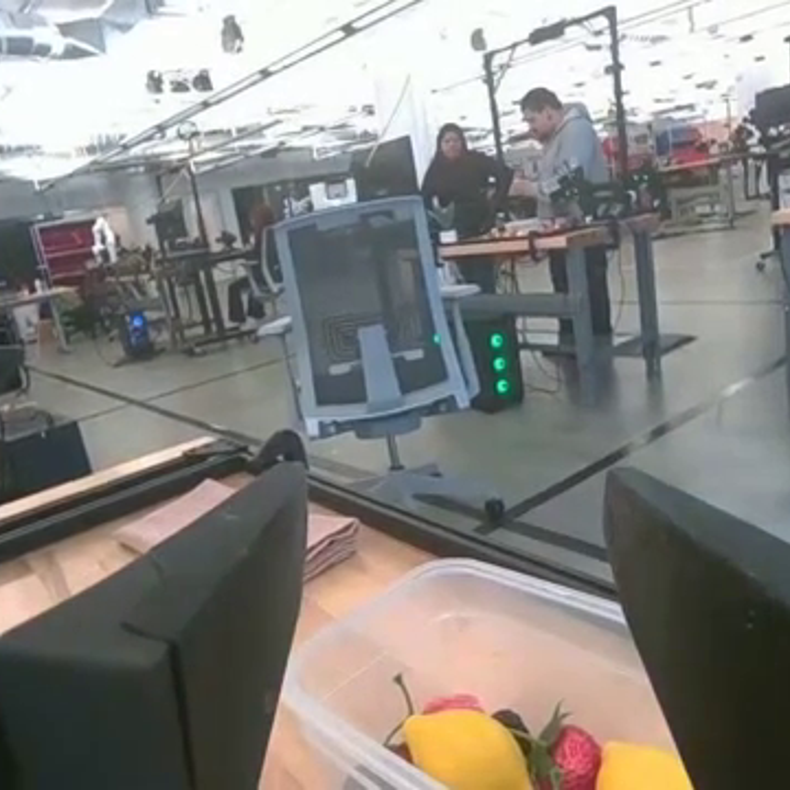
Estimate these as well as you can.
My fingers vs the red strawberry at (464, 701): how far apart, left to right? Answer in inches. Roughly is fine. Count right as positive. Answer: 1
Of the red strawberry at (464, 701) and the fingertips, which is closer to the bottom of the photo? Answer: the red strawberry at (464, 701)
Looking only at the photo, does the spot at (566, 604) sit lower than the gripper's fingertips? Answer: yes
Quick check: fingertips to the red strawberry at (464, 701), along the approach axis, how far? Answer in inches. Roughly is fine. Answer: 7
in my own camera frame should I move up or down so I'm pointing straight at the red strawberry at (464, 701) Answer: down
